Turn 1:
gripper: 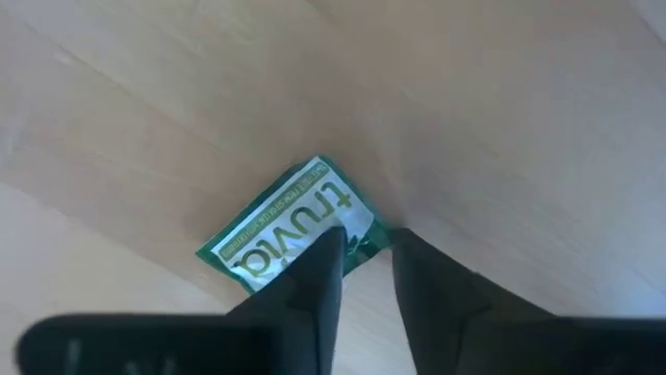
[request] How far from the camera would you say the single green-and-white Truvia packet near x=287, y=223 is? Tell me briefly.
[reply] Its depth is about 9.5 cm.
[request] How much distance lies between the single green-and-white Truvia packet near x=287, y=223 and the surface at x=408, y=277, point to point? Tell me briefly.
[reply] About 3.6 cm apart.
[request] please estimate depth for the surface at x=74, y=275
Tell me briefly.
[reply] I'd estimate 10.6 cm.
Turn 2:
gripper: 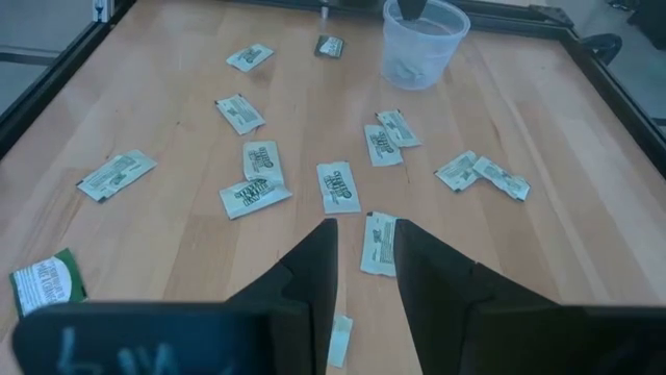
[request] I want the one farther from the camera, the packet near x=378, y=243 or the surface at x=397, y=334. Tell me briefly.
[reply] The packet near x=378, y=243 is farther.
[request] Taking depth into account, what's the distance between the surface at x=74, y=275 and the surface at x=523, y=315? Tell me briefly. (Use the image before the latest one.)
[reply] Approximately 12.3 cm.
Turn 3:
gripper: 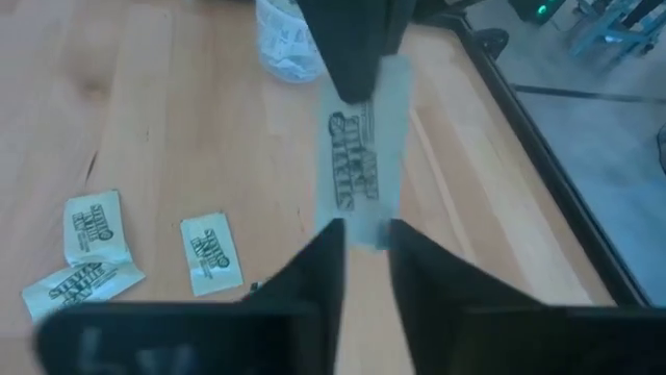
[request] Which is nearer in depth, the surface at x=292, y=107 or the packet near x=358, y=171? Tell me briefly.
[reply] Should be the packet near x=358, y=171.
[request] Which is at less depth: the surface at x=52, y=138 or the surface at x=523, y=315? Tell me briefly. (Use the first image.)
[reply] Should be the surface at x=523, y=315.
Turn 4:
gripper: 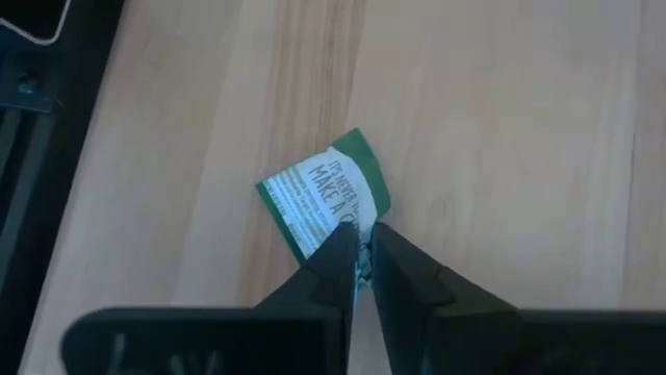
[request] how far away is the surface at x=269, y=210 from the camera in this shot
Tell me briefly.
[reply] 10.0 cm from the camera.
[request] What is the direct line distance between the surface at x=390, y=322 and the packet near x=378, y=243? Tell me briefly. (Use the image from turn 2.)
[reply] approx 6.8 cm
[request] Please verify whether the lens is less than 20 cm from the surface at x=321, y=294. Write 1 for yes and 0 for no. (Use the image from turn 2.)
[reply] 1
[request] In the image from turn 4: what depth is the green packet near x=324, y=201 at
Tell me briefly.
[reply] About 9.7 cm from the camera.
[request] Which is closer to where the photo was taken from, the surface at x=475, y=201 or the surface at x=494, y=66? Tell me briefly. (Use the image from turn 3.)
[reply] The surface at x=475, y=201 is in front.
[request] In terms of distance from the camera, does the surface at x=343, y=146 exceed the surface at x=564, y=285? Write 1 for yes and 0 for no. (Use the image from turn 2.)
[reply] 1
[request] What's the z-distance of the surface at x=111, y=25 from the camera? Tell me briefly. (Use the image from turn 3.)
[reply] Looks like 35.6 cm.
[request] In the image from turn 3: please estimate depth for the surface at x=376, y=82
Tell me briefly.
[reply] The depth is 11.0 cm.
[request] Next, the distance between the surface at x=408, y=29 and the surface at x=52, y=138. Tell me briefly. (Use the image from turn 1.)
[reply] Looks like 9.4 cm.
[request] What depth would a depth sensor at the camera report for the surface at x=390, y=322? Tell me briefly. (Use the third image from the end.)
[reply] Close to 26.3 cm.
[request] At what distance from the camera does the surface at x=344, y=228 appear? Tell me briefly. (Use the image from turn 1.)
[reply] Somewhere near 9.6 cm.
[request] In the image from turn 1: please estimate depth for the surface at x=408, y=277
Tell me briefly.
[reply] Close to 8.1 cm.
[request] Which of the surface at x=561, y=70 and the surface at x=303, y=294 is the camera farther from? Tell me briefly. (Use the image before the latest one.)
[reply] That's the surface at x=561, y=70.
